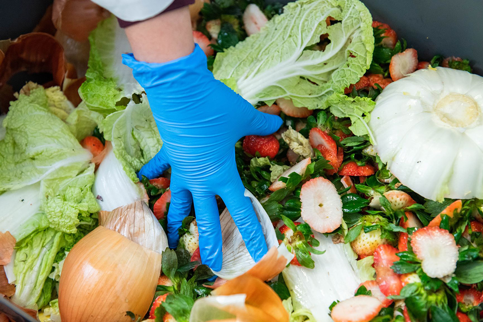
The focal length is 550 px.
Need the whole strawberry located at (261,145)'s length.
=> approx. 3.9 centimeters
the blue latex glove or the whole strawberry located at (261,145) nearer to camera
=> the blue latex glove
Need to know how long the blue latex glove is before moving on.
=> approx. 20.3 centimeters
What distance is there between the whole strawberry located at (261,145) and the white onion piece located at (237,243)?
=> approx. 10.9 centimeters
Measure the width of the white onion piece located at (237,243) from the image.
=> approx. 8.1 centimeters
